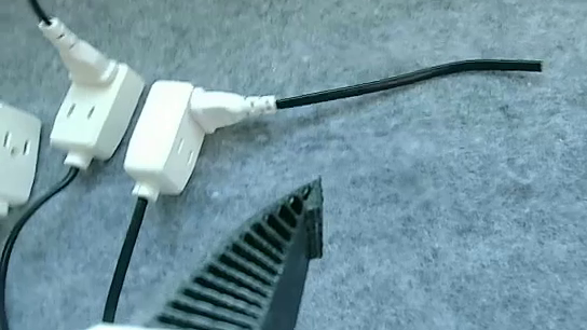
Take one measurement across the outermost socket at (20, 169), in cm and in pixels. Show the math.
True size ≈ 4.8 cm
Endpoints: (20, 110), (20, 204)
Size in pixels = 204 - 110 = 94 px
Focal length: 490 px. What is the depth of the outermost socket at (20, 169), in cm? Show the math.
Depth = focal length * true size / size in pixels = 490 * 4.8 / 94 = 25.0 cm
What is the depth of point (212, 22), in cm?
27.9
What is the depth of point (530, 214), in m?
0.205
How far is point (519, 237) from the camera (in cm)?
20.1
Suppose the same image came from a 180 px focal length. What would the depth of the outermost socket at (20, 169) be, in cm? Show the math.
Depth = focal length * true size / size in pixels = 180 * 4.8 / 94 = 9.2 cm
